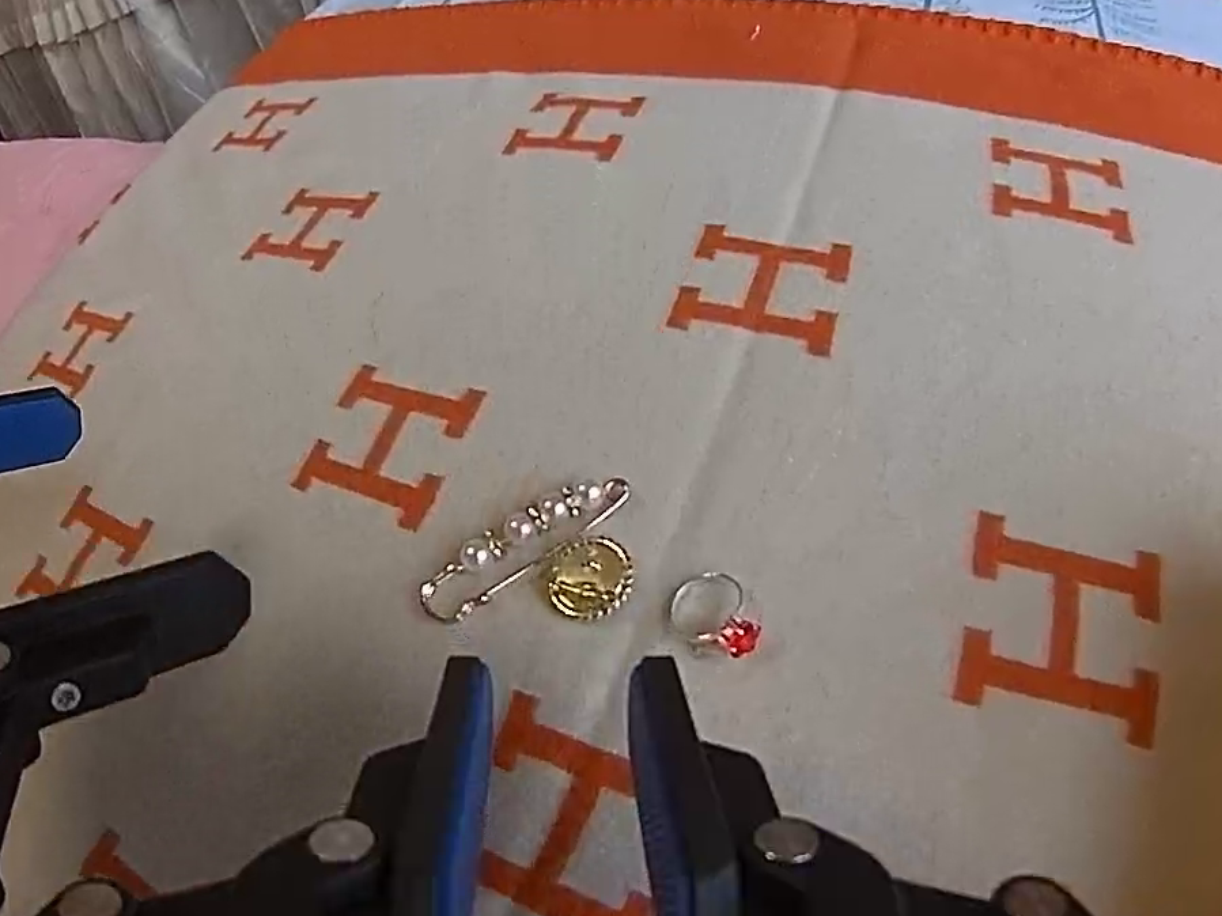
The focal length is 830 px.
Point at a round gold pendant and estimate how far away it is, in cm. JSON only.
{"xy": [591, 578], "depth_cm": 18.1}
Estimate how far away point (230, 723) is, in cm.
18.3
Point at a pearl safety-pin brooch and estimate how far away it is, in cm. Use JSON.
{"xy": [526, 551], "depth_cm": 19.1}
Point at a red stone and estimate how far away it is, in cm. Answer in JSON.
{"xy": [741, 639], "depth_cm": 16.2}
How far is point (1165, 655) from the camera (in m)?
0.135
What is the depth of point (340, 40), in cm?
41.1
